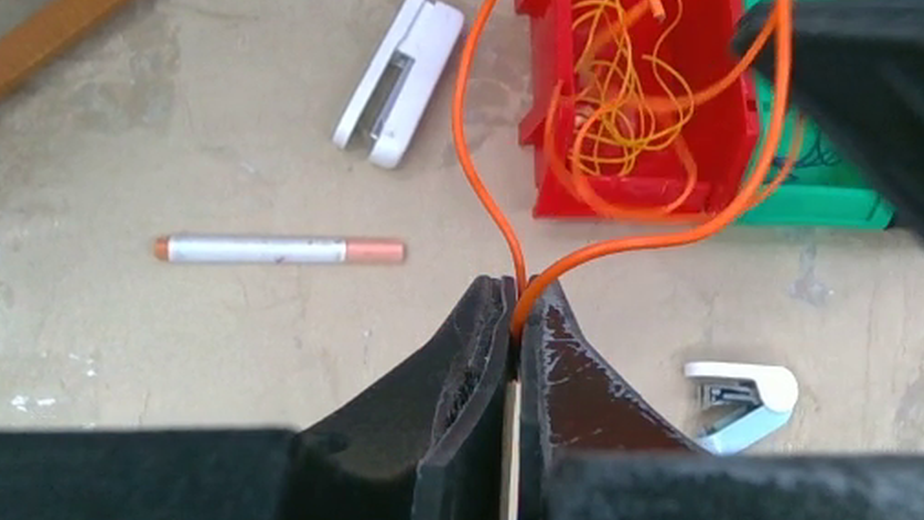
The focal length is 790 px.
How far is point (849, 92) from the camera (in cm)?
19.7
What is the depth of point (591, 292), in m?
0.466
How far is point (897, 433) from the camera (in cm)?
50.7
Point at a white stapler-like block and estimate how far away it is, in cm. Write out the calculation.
Position in the image: (381, 116)
Edges: (370, 63), (432, 95)
Size in the image = √((432 - 370)² + (95 - 63)²) = 70 px
Physical size ≈ 3.8 cm
Depth = focal length × physical size / size in the image = 790 × 3.8 / 70 = 42.9 cm
